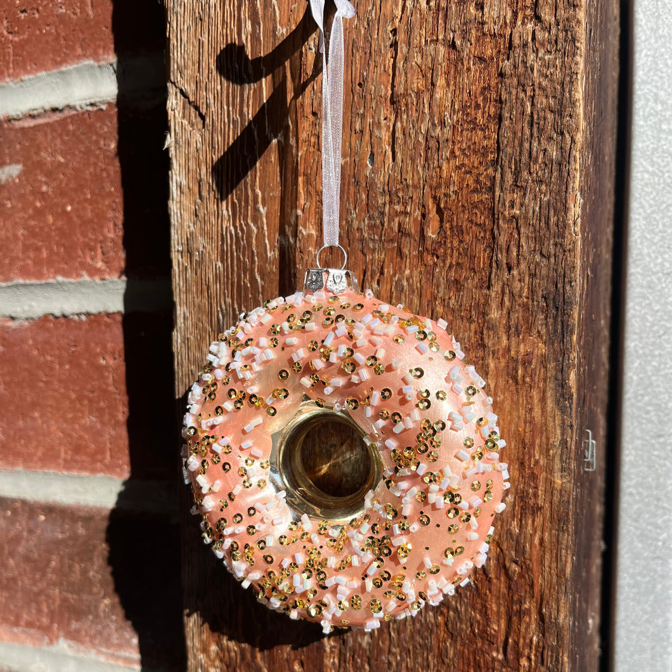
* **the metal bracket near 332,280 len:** 16 millimeters
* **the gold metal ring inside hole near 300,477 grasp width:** 31 millimeters
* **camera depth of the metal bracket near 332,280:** 242 millimeters
